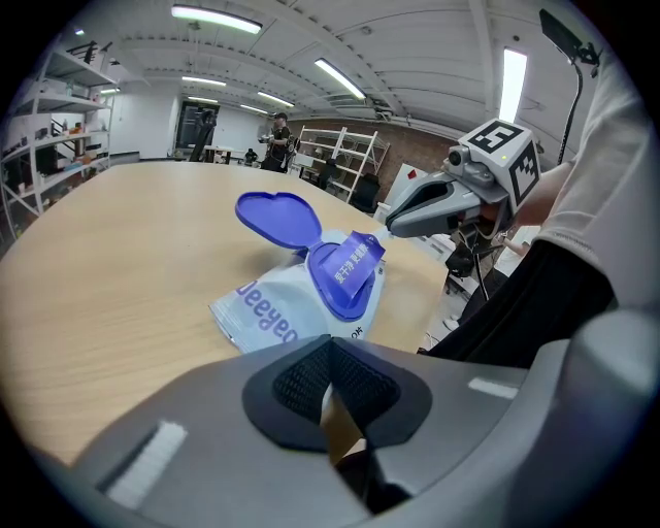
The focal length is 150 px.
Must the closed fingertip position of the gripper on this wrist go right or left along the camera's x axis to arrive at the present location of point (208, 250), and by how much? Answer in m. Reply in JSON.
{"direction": "left", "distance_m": 0.162}

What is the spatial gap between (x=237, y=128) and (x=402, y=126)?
5.821 meters

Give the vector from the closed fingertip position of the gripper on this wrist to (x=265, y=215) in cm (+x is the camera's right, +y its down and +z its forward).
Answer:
(-7.3, -10.0, 3.7)

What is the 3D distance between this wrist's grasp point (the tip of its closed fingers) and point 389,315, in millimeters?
116

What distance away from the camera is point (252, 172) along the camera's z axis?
2.117 feet

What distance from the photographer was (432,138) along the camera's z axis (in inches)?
98.55

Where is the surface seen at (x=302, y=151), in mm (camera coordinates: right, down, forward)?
(-924, -3785, 4622)

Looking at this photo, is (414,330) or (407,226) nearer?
(407,226)

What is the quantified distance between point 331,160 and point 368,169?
1.004m

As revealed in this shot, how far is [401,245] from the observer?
1.592 ft

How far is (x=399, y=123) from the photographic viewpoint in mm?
2689

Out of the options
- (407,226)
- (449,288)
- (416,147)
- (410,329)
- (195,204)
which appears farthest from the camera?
(416,147)

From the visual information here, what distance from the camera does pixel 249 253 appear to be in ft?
0.636

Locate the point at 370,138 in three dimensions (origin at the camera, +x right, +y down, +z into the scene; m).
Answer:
(0.917, -2.746, 2.877)

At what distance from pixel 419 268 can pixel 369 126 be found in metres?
4.872

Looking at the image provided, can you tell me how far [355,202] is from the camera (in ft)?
11.503

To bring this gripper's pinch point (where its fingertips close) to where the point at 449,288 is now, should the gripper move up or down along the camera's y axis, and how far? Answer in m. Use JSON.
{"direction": "down", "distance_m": 0.419}

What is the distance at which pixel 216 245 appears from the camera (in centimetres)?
17.9

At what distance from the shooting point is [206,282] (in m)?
0.135

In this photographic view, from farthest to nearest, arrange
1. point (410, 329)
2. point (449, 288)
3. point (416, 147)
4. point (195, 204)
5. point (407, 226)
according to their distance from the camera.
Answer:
point (416, 147) > point (449, 288) > point (195, 204) > point (410, 329) > point (407, 226)

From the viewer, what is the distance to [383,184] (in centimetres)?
356.7

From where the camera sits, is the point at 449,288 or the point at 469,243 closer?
the point at 469,243

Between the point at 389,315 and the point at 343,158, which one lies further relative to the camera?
the point at 343,158

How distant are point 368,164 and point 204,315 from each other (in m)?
4.547

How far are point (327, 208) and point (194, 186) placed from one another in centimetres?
41.5

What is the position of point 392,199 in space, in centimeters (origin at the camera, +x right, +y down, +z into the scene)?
(126.0, -124.5, 287.4)

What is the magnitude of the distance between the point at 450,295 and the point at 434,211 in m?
3.013
